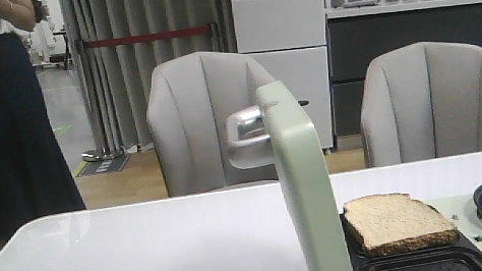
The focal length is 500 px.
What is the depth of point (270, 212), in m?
0.822
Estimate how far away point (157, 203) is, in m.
0.902
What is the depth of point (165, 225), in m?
0.807
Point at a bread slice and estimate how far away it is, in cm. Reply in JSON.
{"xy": [388, 223], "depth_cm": 58.5}
